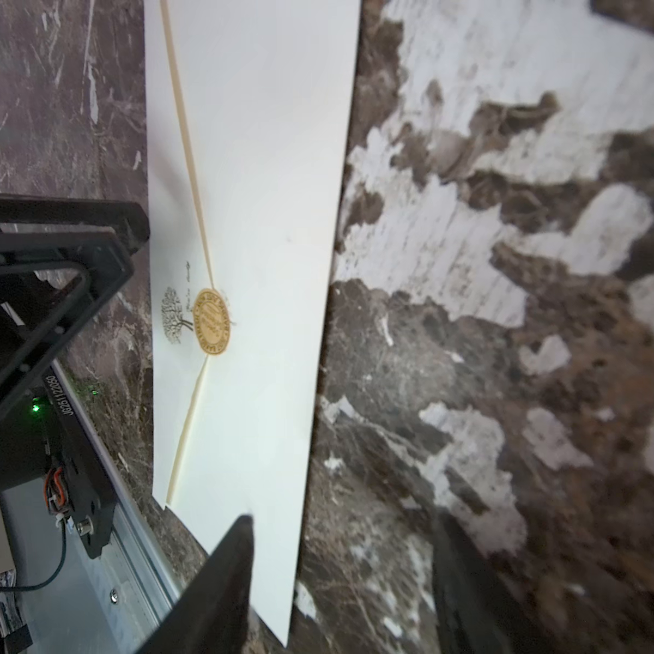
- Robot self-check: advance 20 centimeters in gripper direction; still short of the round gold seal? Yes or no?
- No.
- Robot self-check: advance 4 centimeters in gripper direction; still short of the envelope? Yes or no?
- Yes.
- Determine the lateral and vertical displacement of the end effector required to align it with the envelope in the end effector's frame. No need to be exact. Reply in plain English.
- Along its own axes, the gripper should go toward the envelope by 3 centimeters left and 11 centimeters up.
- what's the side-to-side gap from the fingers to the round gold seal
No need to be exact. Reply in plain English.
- Taken left-right from the claw, the round gold seal is located 6 centimeters left.
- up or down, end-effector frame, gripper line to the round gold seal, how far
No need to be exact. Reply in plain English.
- In tool coordinates, the vertical delta from the gripper's pointing axis to the round gold seal is 3 centimeters up.
